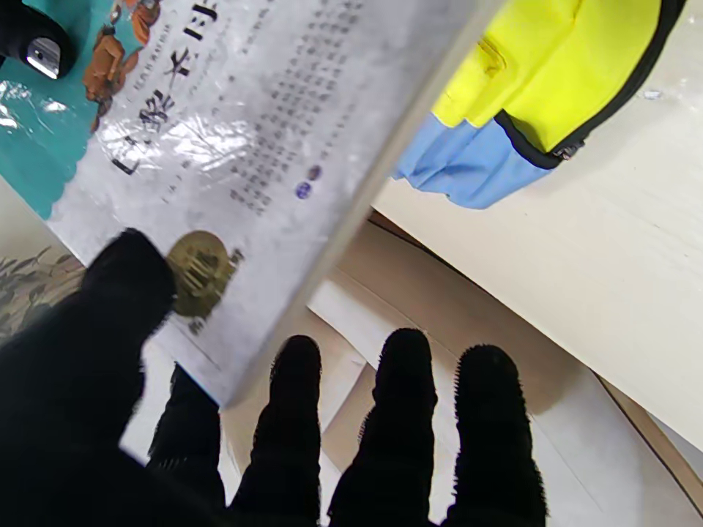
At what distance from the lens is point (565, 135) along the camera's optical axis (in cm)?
28.7

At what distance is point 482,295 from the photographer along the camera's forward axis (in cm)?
60.3

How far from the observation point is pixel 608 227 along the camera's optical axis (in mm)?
356

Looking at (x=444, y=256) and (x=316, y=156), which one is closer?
(x=316, y=156)

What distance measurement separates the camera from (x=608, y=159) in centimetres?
31.7

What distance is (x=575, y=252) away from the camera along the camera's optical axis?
0.401 meters

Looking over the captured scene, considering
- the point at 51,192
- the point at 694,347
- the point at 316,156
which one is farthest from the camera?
the point at 694,347

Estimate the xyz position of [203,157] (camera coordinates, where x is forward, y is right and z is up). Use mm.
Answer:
(117, -45, 32)

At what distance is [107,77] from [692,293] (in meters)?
0.409

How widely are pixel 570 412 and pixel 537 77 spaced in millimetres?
419

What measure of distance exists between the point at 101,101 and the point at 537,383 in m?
0.558

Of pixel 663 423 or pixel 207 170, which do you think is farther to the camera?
pixel 663 423

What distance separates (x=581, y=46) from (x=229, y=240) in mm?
234

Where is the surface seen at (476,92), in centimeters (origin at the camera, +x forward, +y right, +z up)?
(29.2, 8.3, 11.7)

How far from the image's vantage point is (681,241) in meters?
0.319

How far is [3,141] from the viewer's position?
0.154 metres

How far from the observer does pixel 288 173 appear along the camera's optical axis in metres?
0.106

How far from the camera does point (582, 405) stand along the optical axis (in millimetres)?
531

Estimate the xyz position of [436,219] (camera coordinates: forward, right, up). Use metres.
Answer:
(0.533, 0.104, 0.056)

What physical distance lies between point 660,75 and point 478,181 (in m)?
0.131

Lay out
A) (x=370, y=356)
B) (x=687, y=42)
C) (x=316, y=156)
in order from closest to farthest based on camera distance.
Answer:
(x=316, y=156) → (x=687, y=42) → (x=370, y=356)

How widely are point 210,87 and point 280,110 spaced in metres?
0.029

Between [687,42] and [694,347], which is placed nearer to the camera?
[687,42]
